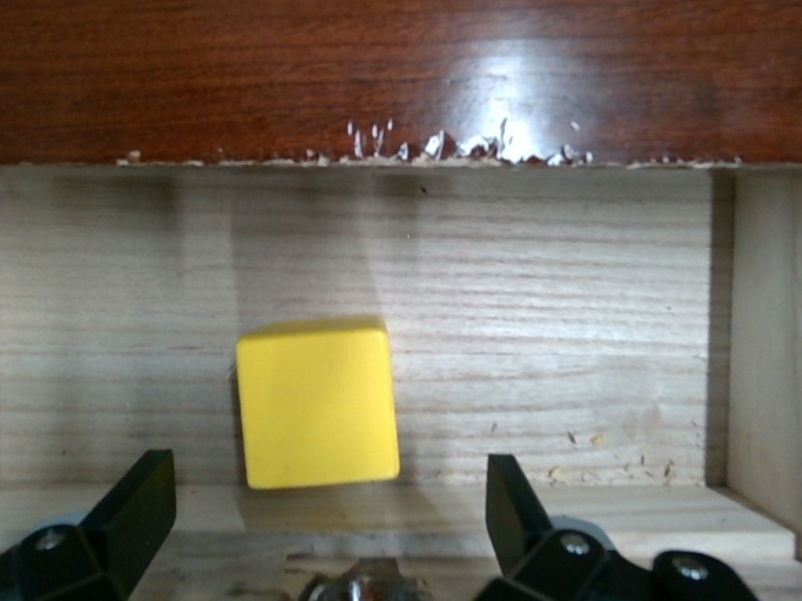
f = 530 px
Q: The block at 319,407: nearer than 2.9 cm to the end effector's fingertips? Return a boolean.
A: True
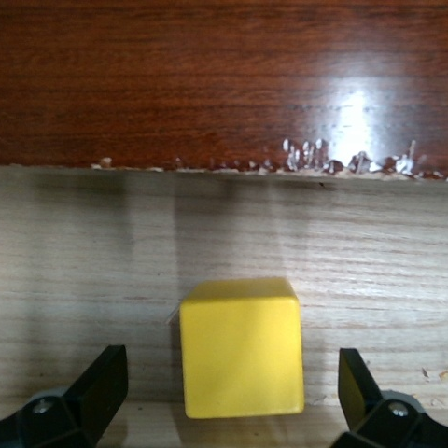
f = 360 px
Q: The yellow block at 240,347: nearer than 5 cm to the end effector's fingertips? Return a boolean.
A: True
